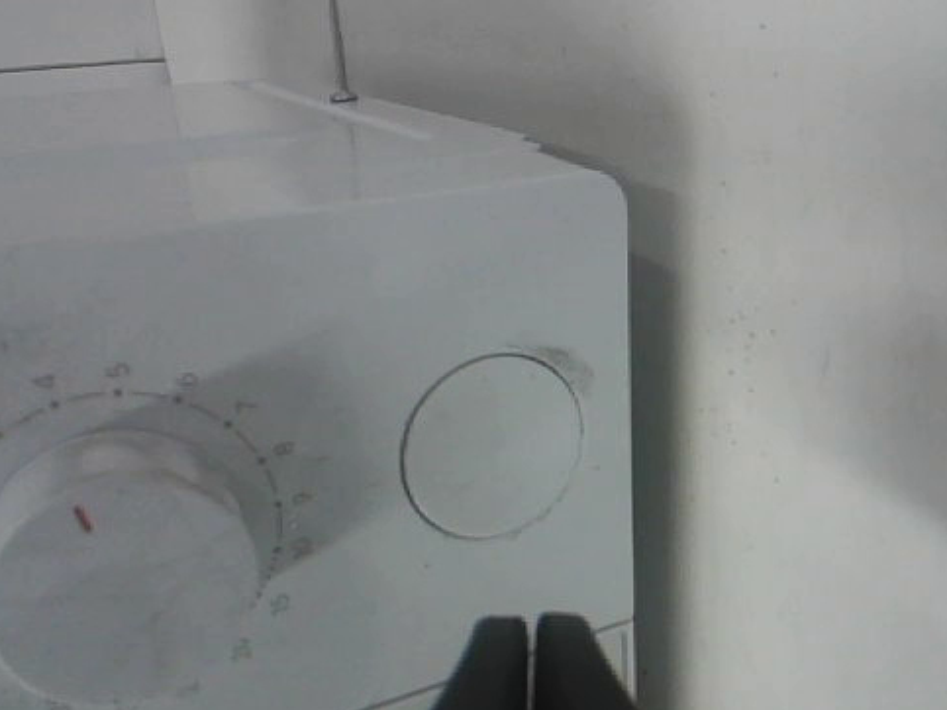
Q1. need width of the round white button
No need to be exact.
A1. 4 centimeters

